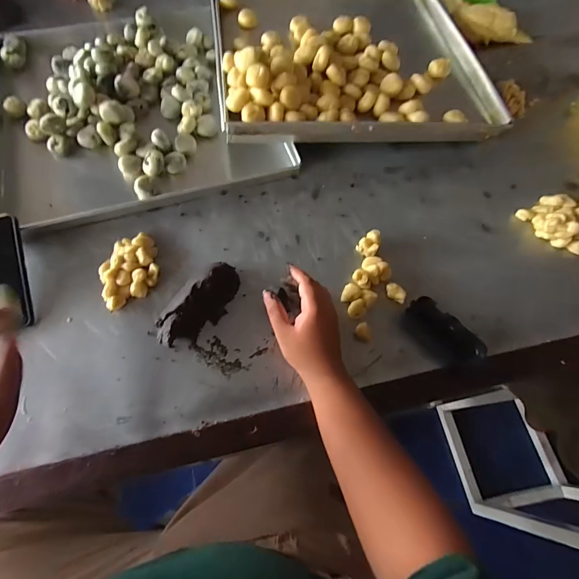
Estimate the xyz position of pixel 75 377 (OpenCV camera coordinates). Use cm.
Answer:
(-28.3, 11.4, 43.4)

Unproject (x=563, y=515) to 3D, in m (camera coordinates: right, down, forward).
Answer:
(0.747, 0.614, 1.038)

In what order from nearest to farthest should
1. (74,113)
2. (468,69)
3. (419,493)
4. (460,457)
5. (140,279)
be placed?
(419,493) → (140,279) → (74,113) → (468,69) → (460,457)

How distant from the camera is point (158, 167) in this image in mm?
542

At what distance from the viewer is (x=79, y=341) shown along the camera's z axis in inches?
17.78

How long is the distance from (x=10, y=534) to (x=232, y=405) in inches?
13.48

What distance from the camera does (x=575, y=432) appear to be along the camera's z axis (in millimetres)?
634

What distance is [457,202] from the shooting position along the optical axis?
0.606 metres

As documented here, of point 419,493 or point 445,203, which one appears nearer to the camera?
point 419,493

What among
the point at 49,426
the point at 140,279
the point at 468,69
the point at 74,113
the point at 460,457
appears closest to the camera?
the point at 49,426

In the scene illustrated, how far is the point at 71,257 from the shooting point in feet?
1.640

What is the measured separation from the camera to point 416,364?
0.480 metres

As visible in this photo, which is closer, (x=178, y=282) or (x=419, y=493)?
(x=419, y=493)

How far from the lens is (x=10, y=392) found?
1.001 feet

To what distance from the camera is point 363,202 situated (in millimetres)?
585

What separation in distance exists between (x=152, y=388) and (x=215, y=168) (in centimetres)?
40.3

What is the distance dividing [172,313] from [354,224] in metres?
0.322

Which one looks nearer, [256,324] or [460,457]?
[256,324]

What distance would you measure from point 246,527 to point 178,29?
978 mm

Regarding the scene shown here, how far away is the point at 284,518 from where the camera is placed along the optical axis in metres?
0.478

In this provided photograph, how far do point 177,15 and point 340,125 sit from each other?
555 mm

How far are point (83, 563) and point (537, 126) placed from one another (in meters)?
1.052

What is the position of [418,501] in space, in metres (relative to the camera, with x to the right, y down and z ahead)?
(0.123, 0.204, 0.355)
